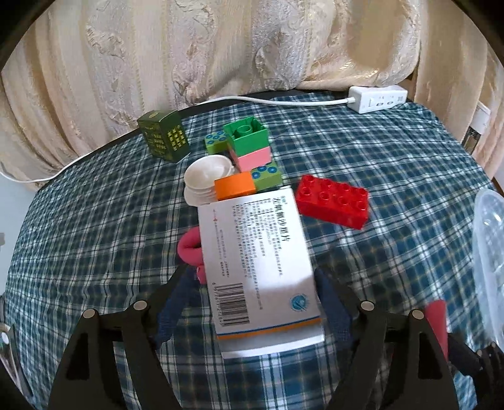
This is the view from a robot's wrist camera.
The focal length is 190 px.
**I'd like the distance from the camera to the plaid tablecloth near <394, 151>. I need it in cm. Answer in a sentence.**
The plaid tablecloth near <394, 151> has a depth from the camera of 20.1 cm.

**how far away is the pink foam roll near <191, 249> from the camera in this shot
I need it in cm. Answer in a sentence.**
The pink foam roll near <191, 249> has a depth from the camera of 14.2 cm.

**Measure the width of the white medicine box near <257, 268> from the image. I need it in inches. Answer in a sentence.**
The breadth of the white medicine box near <257, 268> is about 2.3 in.

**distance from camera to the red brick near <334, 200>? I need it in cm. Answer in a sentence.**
Measured from the camera, the red brick near <334, 200> is 14.9 cm away.

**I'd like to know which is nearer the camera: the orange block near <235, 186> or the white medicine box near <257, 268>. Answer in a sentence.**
Between the orange block near <235, 186> and the white medicine box near <257, 268>, the one that comes first in depth is the white medicine box.

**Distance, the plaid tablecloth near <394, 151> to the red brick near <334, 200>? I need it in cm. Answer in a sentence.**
The plaid tablecloth near <394, 151> and the red brick near <334, 200> are 15.4 cm apart.

